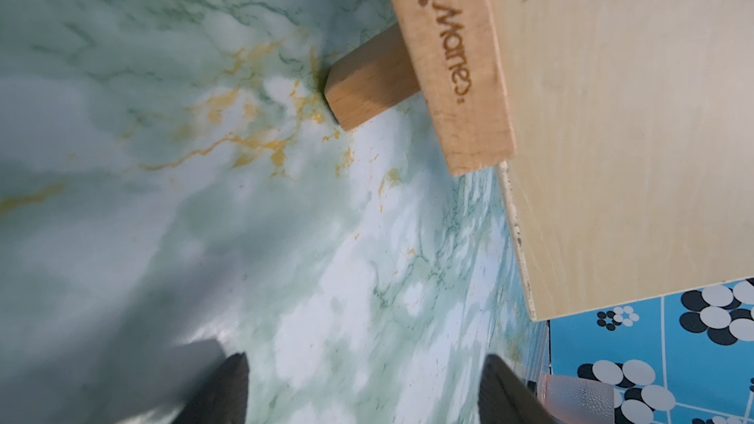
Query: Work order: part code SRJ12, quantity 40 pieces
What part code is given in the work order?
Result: SRJ12
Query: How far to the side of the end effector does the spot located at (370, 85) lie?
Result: 0.5 cm right
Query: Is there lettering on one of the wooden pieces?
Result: Yes, there is.
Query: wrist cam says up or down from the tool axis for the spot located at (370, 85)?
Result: up
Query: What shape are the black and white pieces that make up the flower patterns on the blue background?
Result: Round
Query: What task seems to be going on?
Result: The gripper seems to be working near wooden pieces on a marbled surface, perhaps to handle or assemble them.
